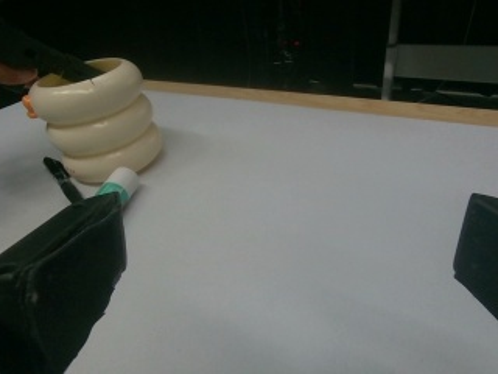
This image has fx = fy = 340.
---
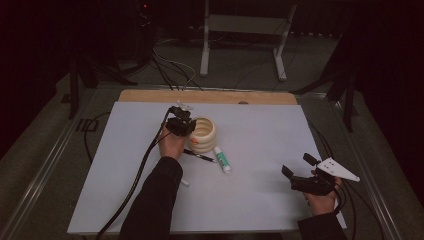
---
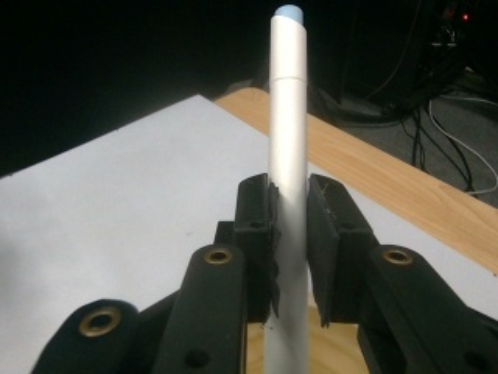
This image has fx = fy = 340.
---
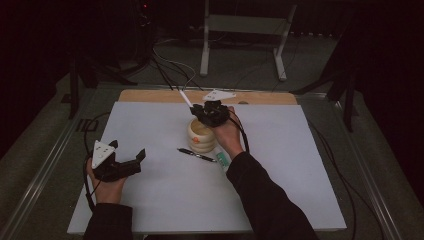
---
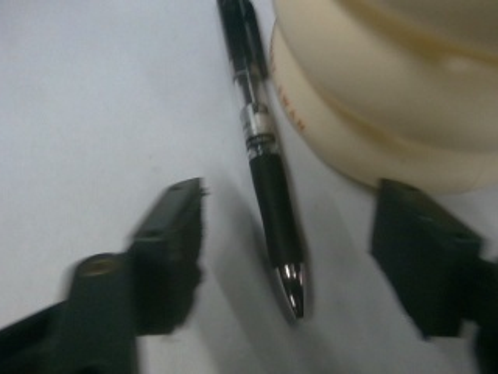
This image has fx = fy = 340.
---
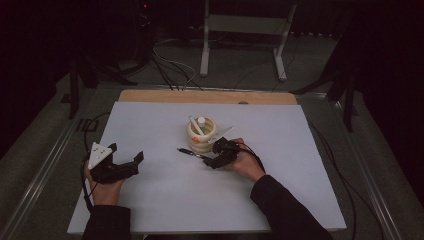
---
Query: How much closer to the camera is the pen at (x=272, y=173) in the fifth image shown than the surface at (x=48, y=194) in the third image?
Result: 22.9 cm.
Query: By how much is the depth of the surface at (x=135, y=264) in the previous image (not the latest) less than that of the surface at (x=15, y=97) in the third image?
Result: 38.0 cm.
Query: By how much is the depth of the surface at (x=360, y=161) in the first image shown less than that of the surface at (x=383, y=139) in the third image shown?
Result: 109.9 cm.
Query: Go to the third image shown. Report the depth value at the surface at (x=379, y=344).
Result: 6.8 cm.
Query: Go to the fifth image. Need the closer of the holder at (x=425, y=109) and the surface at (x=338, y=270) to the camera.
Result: The holder at (x=425, y=109).
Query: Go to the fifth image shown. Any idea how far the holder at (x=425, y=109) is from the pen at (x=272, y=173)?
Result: 5.7 cm.
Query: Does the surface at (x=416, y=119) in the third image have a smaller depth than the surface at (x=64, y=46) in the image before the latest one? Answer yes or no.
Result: No.
